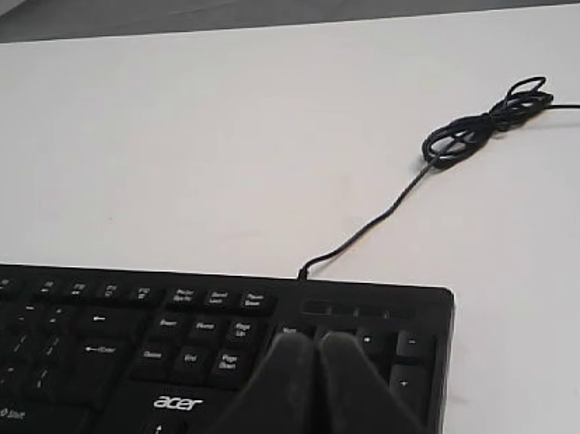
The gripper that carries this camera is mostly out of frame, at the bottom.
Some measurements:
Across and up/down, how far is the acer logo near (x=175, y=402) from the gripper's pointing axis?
0.057 meters to the left, 0.107 meters down.
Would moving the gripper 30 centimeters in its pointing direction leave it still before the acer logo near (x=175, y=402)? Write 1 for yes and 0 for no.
0
